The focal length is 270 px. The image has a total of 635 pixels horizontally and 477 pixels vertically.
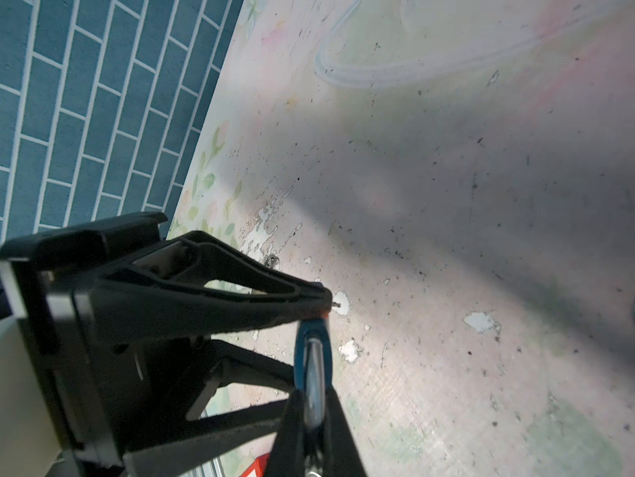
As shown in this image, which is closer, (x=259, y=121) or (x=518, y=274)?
(x=518, y=274)

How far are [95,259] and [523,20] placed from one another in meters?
0.248

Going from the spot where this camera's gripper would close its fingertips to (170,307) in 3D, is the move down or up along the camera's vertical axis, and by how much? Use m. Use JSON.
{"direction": "up", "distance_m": 0.033}

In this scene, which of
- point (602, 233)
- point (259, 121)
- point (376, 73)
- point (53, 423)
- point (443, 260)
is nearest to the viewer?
point (53, 423)

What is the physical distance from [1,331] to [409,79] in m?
0.258

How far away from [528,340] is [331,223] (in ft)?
0.510

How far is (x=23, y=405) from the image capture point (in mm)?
82

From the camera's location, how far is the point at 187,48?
52.7 cm

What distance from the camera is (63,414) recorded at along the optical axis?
92 millimetres

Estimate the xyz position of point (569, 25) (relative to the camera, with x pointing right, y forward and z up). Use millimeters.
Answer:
(132, 150, 105)

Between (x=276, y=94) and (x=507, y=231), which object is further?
(x=276, y=94)

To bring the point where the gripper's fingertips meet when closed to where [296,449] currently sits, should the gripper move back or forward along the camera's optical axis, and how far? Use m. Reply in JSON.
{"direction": "back", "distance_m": 0.026}

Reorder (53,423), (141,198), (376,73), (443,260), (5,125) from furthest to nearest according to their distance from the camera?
1. (141,198)
2. (5,125)
3. (376,73)
4. (443,260)
5. (53,423)

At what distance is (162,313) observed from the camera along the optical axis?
0.084 meters

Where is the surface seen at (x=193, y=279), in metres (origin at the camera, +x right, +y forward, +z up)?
(-0.055, 0.117, -0.017)

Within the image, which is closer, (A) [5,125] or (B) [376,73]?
(B) [376,73]

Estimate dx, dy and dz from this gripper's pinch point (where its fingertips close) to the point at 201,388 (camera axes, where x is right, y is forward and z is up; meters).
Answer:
(-0.050, 0.026, -0.010)

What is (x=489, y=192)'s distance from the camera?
0.527ft

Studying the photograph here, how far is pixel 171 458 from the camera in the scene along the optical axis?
0.095 metres

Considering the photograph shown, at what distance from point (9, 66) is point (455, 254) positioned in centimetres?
66.3

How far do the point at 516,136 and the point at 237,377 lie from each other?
19.7 centimetres

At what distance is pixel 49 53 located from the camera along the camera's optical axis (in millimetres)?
430

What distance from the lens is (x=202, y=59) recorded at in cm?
54.9

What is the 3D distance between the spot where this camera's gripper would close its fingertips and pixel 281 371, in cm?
3.9

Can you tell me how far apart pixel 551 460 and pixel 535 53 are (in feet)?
0.643

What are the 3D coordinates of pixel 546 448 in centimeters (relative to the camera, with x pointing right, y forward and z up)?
(10.6, 12.3, -9.1)

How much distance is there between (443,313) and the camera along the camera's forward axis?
16.5 centimetres
